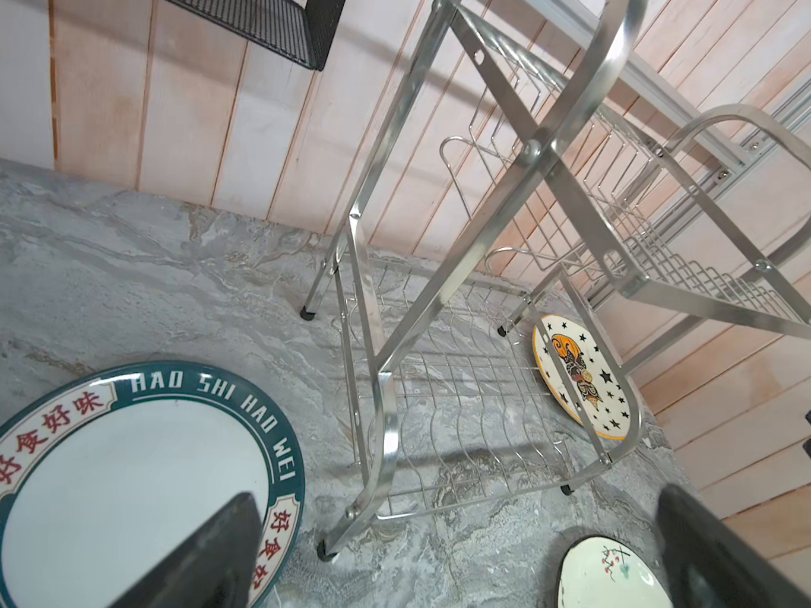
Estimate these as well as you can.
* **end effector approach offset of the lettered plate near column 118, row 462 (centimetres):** 13.7
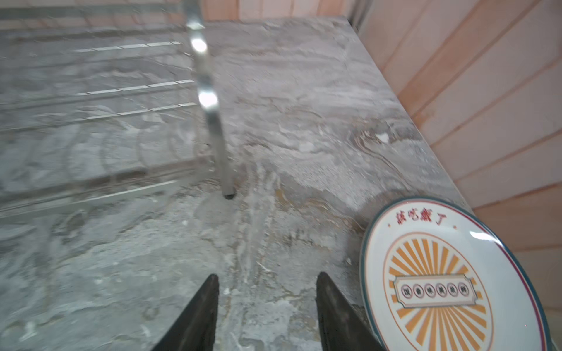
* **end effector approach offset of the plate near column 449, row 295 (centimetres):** 8.1
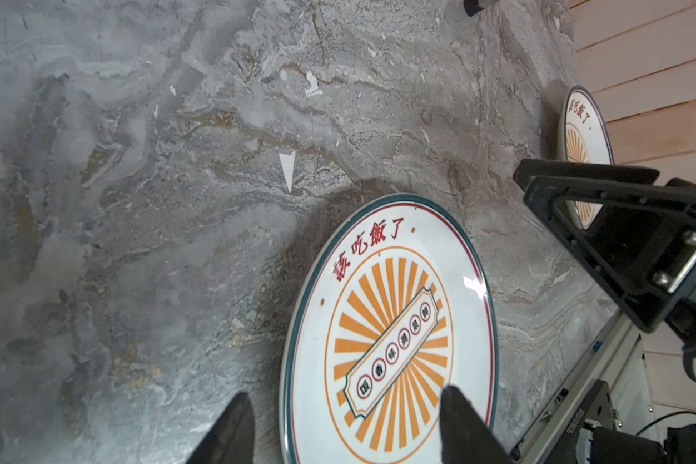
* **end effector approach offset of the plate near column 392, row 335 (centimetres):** 9.8
